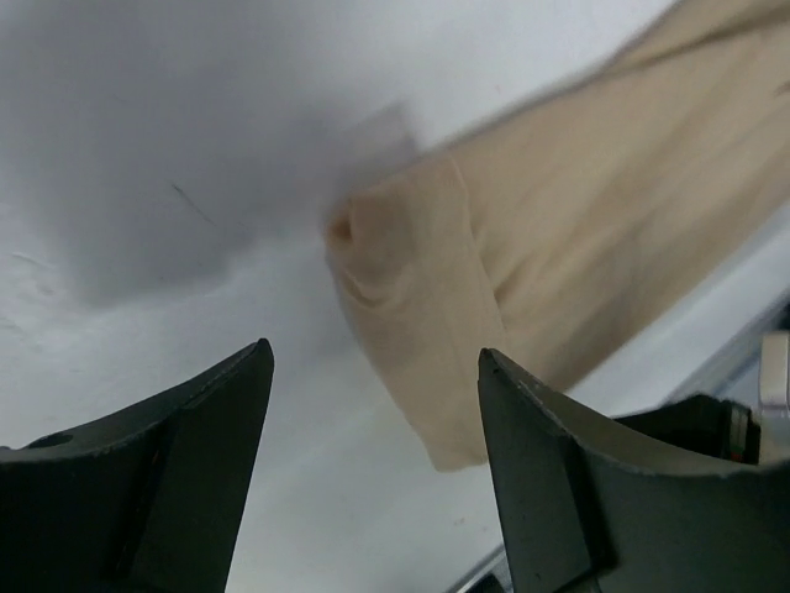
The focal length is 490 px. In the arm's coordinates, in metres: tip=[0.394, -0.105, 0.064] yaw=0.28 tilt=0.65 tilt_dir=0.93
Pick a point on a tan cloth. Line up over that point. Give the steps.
Tan cloth: pixel (549, 234)
Spot straight below the gripper: (307, 286)
Error right in the image ≈ 0.123 m
Error up in the image ≈ 0.001 m
Image right, in the arm's axes = (cos(yaw), sin(yaw)) = (cos(0.28), sin(0.28)) = (0.961, 0.276)
Image up, in the arm's axes = (-sin(yaw), cos(yaw)) = (-0.276, 0.961)
Move = error right × image right + error up × image up = 0.123 × (0.961, 0.276) + 0.001 × (-0.276, 0.961) = (0.118, 0.035) m
Target = tip + move = (0.394, -0.105) + (0.118, 0.035) = (0.512, -0.070) m
Length of the move = √(0.118² + 0.035²) = 0.123 m
Lined up to begin with (within 0.02 m)? 0.123 ≥ 0.02, so no
